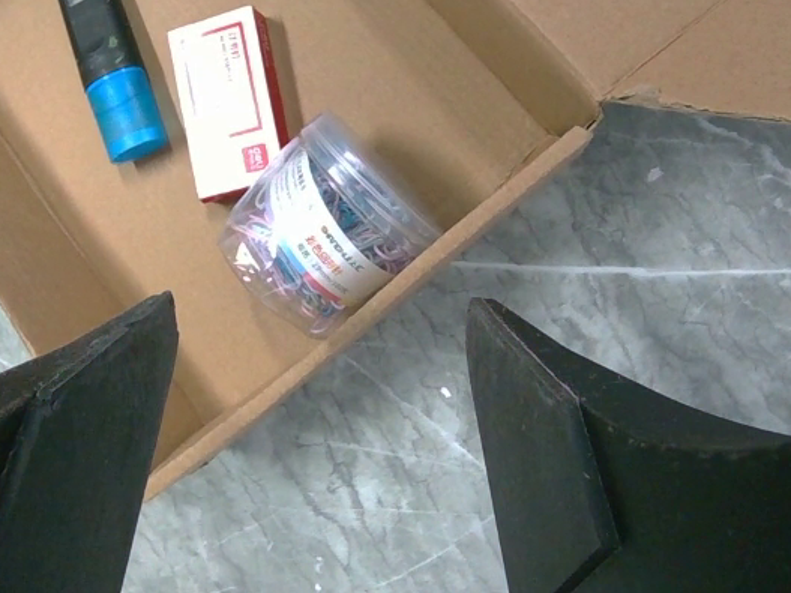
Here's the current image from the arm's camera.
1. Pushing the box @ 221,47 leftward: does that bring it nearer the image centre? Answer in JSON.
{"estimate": "no"}
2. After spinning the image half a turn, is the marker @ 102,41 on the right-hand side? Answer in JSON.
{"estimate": "yes"}
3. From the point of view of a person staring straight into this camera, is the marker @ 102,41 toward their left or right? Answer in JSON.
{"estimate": "right"}
